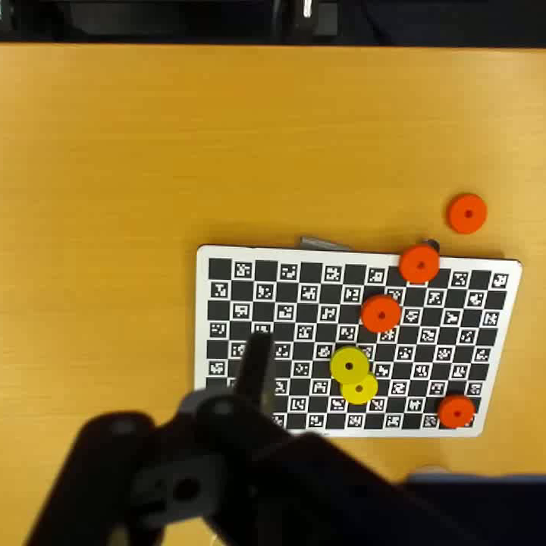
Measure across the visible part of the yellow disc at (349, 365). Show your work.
Physical span ≈ 3.7 cm
Endpoints: (330, 365), (368, 365)
Apparent span = 368 - 330 = 38 px
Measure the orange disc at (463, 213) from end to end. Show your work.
Physical span ≈ 3.7 cm
Endpoints: (447, 213), (487, 213)
Apparent span = 487 - 447 = 40 px
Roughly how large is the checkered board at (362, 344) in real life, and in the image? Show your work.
Physical span ≈ 29.7 cm
Endpoints: (195, 337), (500, 351)
Apparent span = √((500 - 195)² + (351 - 337)²) = 305 px
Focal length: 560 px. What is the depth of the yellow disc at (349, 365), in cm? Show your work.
Distance from the camera = focal length · physical span / apparent span = 560 · 3.7 / 38 = 54.5 cm
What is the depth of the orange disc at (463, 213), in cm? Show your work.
Distance from the camera = focal length · physical span / apparent span = 560 · 3.7 / 40 = 51.8 cm
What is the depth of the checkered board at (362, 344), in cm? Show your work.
Distance from the camera = focal length · physical span / apparent span = 560 · 29.7 / 305 = 54.5 cm
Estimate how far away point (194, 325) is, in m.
0.519
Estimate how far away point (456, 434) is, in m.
0.586
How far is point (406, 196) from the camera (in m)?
0.507
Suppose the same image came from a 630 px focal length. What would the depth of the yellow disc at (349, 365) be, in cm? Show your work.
Distance from the camera = focal length · physical span / apparent span = 630 · 3.7 / 38 = 61.3 cm
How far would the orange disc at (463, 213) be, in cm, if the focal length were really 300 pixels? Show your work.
Distance from the camera = focal length · physical span / apparent span = 300 · 3.7 / 40 = 27.8 cm
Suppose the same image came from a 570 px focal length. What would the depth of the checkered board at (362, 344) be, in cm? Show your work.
Distance from the camera = focal length · physical span / apparent span = 570 · 29.7 / 305 = 55.5 cm
